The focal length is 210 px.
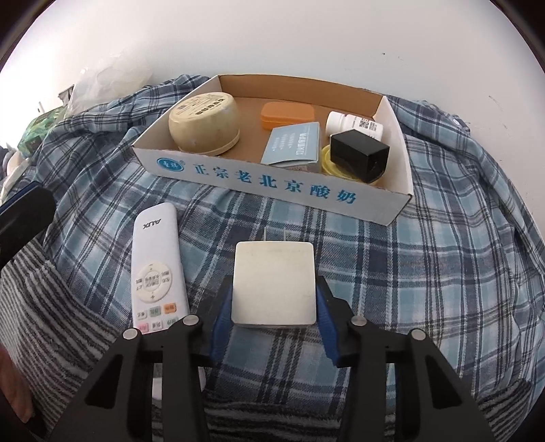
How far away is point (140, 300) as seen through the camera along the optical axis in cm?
10.6

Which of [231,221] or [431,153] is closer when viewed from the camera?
[231,221]

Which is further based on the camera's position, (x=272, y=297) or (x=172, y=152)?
(x=172, y=152)

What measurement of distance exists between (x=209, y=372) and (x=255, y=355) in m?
0.031

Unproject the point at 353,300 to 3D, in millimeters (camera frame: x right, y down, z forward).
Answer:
(52, 47, 121)

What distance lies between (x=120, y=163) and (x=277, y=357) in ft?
0.888

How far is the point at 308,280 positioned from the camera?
0.110m

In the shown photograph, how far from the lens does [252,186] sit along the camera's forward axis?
0.158m

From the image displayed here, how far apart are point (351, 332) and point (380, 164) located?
0.130m

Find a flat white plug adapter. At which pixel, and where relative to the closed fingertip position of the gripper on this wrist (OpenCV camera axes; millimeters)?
(273, 282), offset (0, -7, -20)

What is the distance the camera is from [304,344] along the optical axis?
0.354 ft

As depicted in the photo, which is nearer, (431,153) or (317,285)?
(317,285)

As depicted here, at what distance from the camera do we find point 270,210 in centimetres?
16.0

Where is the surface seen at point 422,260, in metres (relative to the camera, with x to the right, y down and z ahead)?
(0.117, 0.026, 0.131)

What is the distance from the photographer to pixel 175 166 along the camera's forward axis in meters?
0.163

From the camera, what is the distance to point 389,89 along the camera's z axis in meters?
0.257

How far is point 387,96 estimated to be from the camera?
0.218 m

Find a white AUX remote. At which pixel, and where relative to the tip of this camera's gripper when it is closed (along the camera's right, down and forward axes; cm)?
(157, 269), offset (-7.5, -0.9, -1.1)

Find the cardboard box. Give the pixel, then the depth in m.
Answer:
(272, 190), 0.154 m

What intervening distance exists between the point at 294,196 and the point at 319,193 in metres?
0.019
